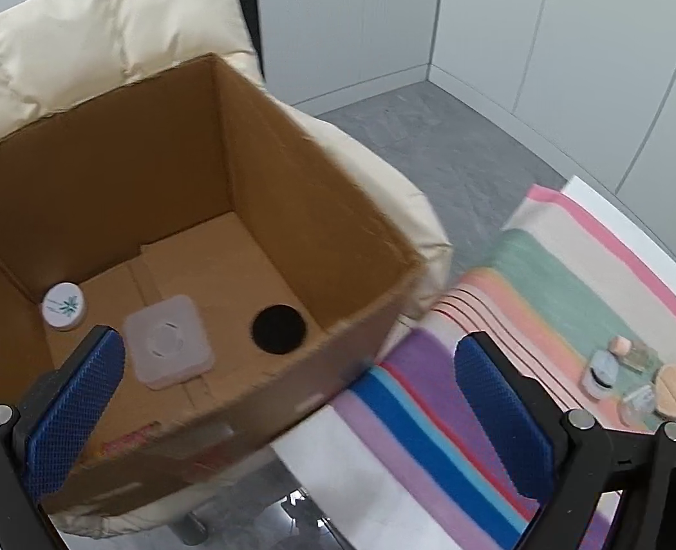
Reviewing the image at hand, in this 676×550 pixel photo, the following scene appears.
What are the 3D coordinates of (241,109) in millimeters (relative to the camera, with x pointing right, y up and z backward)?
(-82, 142, -314)

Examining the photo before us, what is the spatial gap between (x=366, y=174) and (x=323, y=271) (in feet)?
0.375

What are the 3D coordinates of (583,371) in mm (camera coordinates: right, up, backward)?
(254, -107, -344)

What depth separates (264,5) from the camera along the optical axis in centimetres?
87.0

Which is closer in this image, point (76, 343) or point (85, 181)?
point (85, 181)

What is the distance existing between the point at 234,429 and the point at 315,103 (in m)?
1.236

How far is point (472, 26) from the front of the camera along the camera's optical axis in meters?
1.155

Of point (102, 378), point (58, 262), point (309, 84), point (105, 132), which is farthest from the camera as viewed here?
point (309, 84)

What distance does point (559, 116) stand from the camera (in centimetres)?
107.8

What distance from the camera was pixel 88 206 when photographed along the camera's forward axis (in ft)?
1.095

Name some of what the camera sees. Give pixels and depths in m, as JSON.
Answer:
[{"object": "black disc", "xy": [279, 329], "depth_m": 0.396}, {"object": "open cardboard box", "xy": [131, 178], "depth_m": 0.346}, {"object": "cream padded chair", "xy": [80, 24], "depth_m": 0.347}, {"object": "square white lid", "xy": [168, 342], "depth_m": 0.349}, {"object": "striped cloth", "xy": [543, 275], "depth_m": 0.407}]

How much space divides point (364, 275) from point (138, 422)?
258mm

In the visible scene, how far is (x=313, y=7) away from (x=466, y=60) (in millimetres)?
637

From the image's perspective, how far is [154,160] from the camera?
0.350 m

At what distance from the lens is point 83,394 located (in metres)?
0.079

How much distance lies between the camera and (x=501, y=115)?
128.2 centimetres

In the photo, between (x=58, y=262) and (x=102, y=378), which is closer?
(x=102, y=378)

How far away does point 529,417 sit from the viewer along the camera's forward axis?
2.99 inches
